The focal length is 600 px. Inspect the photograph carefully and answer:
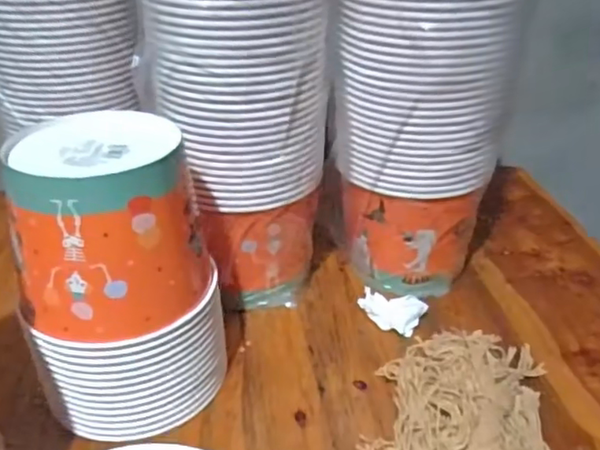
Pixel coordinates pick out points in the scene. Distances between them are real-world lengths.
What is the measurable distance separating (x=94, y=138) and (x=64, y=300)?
132 mm

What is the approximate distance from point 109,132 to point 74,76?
18.0cm

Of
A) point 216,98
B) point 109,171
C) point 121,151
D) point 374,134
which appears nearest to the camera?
point 109,171

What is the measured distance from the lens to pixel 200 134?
0.55 meters

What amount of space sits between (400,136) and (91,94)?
0.33 metres

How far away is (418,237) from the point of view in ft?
2.04

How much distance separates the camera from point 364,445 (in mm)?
492

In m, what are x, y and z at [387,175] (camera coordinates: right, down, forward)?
(0.086, -0.048, 0.582)

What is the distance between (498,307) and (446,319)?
0.193ft

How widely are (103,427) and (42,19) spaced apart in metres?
0.40

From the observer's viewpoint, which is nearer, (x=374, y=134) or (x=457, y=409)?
(x=457, y=409)

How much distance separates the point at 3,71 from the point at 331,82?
341 mm

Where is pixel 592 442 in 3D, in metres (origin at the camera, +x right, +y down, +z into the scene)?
(0.242, 0.180, 0.493)

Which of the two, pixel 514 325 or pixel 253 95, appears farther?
pixel 514 325

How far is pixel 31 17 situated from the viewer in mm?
590

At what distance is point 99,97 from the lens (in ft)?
2.11

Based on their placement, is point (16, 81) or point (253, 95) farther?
point (16, 81)

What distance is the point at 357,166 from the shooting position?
1.968 ft

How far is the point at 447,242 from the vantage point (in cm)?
64.1

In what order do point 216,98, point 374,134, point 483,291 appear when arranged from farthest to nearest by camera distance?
point 483,291
point 374,134
point 216,98

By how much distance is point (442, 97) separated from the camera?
0.54 m

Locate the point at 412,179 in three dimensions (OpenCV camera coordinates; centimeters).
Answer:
(11.0, -4.4, 58.2)

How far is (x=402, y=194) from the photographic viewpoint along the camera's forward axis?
1.938 ft
